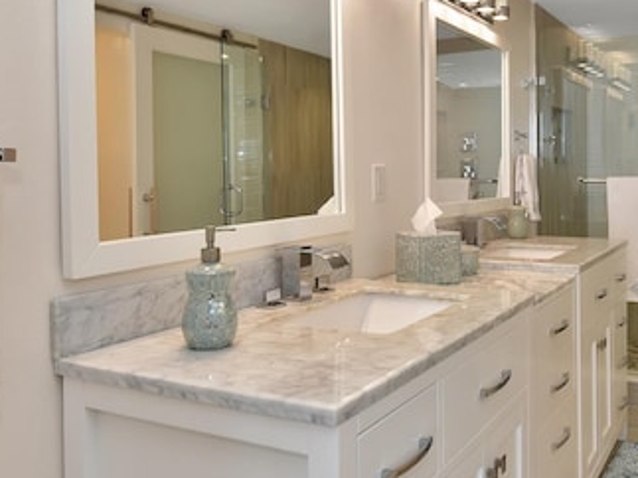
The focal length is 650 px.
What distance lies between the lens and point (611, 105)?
3.84 metres

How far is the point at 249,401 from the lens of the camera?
0.98 meters

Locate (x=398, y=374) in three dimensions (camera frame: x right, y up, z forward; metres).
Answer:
(0.13, -0.21, 1.05)

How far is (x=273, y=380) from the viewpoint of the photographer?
3.43ft

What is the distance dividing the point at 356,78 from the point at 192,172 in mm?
720

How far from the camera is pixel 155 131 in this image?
1.38m

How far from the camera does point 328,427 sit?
3.02ft

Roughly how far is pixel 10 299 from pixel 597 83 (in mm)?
3672

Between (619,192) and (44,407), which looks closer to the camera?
(44,407)

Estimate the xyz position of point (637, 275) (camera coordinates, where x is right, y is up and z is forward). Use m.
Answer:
(1.83, -0.22, 3.54)

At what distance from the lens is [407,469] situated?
1088 millimetres

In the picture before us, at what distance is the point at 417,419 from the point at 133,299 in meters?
0.59

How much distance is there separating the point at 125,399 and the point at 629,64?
12.4 feet

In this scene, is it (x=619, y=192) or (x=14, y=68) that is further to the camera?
(x=619, y=192)

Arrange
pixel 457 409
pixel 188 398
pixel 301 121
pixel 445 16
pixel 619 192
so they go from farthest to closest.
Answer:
pixel 619 192 → pixel 445 16 → pixel 301 121 → pixel 457 409 → pixel 188 398

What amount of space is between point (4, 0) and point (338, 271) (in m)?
1.03

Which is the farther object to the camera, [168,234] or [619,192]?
[619,192]

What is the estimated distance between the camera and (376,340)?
1244 mm

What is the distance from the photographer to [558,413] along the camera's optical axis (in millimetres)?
1943

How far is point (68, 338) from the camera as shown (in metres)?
1.23

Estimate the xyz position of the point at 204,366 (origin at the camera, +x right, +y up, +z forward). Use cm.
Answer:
(-18, -21, 114)

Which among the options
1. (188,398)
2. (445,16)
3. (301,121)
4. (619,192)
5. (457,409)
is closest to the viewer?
(188,398)

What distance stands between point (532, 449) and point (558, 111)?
7.67 feet
